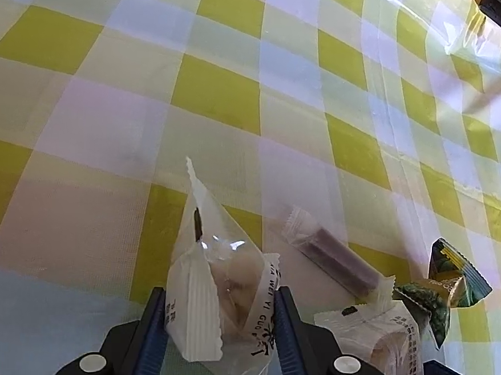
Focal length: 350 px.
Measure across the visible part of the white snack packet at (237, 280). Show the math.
Physical span ~ 3.7 cm
Opposite edges: (168, 274), (277, 284)
Span in pixels = sqrt((277 - 168)**2 + (284 - 274)**2) = 109 px
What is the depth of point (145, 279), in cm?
13.3
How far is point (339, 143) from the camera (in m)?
0.239
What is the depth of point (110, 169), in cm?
15.2
